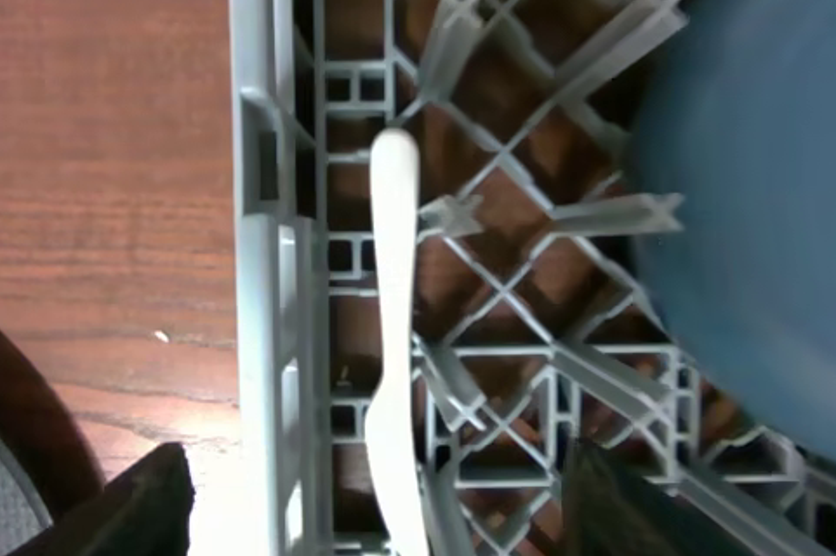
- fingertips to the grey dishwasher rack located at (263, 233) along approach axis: 6.2 centimetres
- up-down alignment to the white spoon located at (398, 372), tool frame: down by 5.1 centimetres
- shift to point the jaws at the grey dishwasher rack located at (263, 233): left by 2.9 centimetres and up by 2.3 centimetres
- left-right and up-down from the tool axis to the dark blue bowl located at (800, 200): right by 10.9 centimetres and up by 3.1 centimetres
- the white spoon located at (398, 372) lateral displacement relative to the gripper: right by 0.8 centimetres
